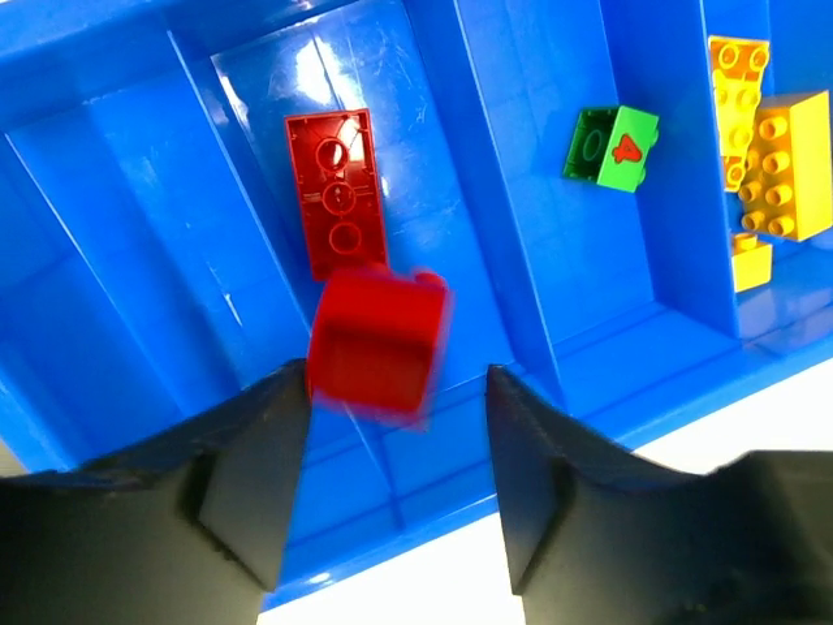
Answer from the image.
1. To reach the red lego at 331,143, does the green lego at 614,137 need to go left or right, judging by the image?
left
2. Given the red lego at 331,143, is the yellow brick at 785,192 left or right of it in the image?
right
